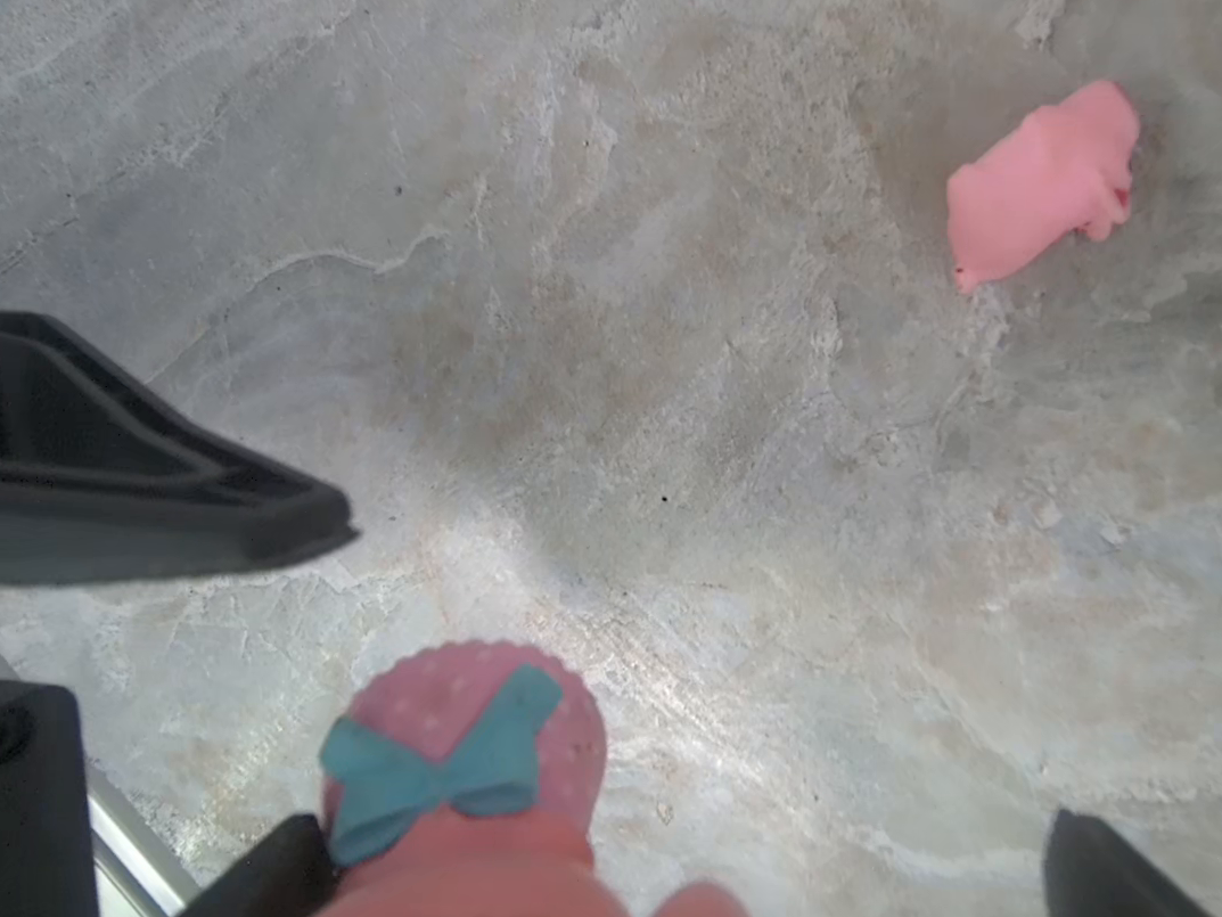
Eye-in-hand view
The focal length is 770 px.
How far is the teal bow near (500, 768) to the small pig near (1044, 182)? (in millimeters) About 156 mm, straight-line.
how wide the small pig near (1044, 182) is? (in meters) Close to 0.025 m.
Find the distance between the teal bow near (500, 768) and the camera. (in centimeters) About 8.7 cm.
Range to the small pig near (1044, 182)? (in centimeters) Close to 17.0 cm.
